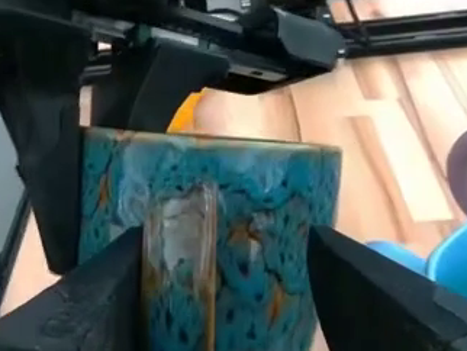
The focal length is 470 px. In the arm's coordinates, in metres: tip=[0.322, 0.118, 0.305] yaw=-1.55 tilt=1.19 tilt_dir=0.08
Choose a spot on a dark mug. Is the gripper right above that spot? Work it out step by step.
Dark mug: at (258, 240)
Going straight down, the gripper lands at: (234, 240)
Error right in the picture ≈ 0.006 m
Error up in the picture ≈ -0.004 m
Picture right, in the arm's axes = (cos(yaw), sin(yaw)) = (cos(-1.55), sin(-1.55)) = (0.021, -1.000)
Picture up, in the arm's axes = (-sin(yaw), cos(yaw)) = (1.000, 0.021)
Move = error right × picture right + error up × picture up = 0.006 × (0.021, -1.000) + (-0.004) × (1.000, 0.021) = (-0.004, -0.006) m
Target = tip + move = (0.322, 0.118) + (-0.004, -0.006) = (0.318, 0.112) m
Distance to move = √((-0.004)² + (-0.006)²) = 0.007 m
Lined up (within 0.02 m)? 0.007 < 0.02, so yes
